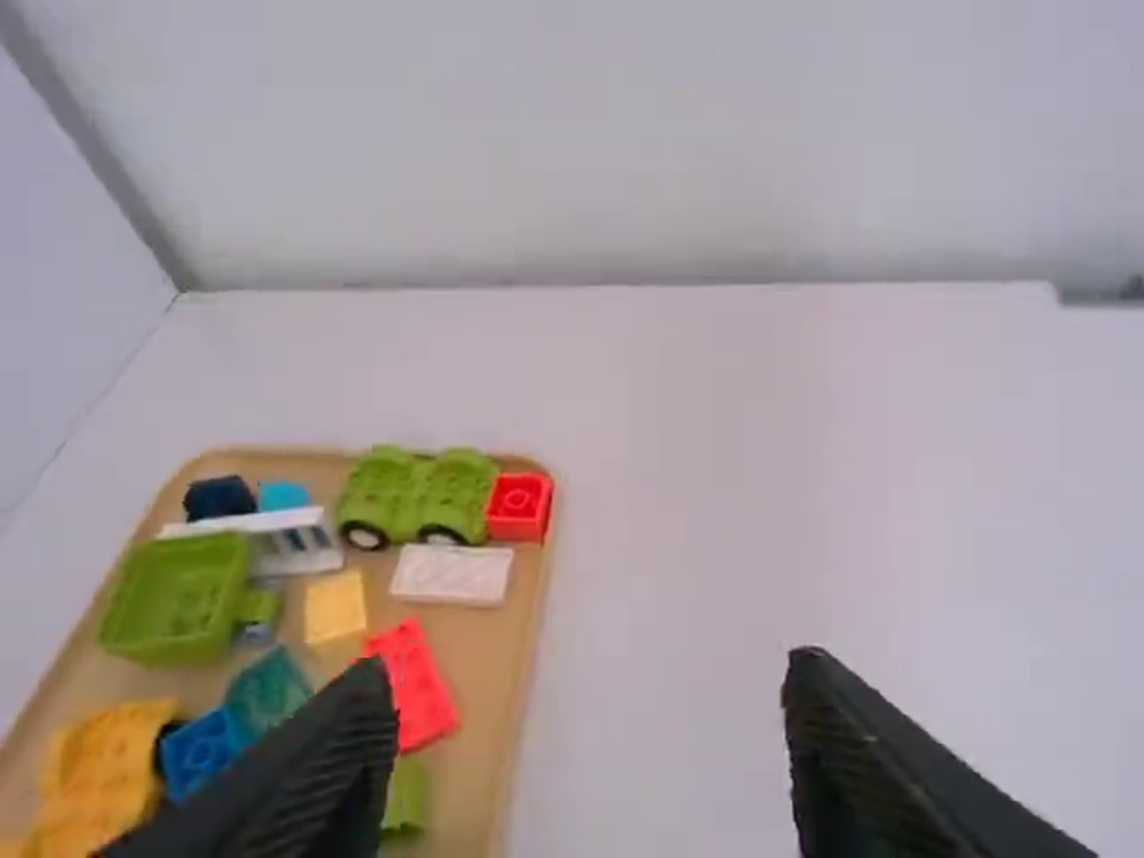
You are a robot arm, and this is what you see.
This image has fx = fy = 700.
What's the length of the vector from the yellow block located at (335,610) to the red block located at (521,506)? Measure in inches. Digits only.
4.5
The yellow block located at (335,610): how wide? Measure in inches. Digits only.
1.3
